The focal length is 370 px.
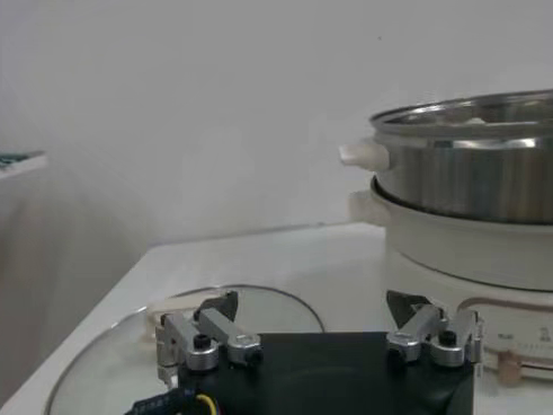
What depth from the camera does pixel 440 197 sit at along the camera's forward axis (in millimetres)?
297

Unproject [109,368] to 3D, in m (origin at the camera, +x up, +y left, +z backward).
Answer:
(-0.176, 0.182, -0.410)

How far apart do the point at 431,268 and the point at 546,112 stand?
0.276m

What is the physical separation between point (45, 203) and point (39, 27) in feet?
1.043

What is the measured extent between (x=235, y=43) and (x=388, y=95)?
27.9 centimetres

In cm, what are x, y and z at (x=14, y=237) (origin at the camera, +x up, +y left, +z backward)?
(-6.1, 53.3, -77.1)

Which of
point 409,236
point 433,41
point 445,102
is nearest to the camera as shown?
point 409,236

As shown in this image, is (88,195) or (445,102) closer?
(445,102)

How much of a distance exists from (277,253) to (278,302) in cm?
16.1

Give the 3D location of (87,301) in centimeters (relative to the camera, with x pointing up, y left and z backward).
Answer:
(-20.1, 40.4, -80.5)

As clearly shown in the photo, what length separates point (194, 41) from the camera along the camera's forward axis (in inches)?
25.18

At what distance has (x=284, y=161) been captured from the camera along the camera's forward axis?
69.3 cm

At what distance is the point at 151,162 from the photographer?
0.708 m

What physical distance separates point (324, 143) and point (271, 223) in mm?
185

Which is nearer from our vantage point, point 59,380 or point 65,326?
point 59,380

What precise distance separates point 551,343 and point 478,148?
0.545ft

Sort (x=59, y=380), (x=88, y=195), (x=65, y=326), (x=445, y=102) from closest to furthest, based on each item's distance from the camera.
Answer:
(x=59, y=380)
(x=445, y=102)
(x=88, y=195)
(x=65, y=326)

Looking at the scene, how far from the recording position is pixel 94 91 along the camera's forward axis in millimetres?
676

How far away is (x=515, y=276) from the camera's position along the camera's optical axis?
0.913ft

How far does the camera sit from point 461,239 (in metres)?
0.294

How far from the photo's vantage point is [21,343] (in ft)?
2.778

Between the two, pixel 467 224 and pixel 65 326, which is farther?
pixel 65 326

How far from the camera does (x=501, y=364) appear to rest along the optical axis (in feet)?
0.964
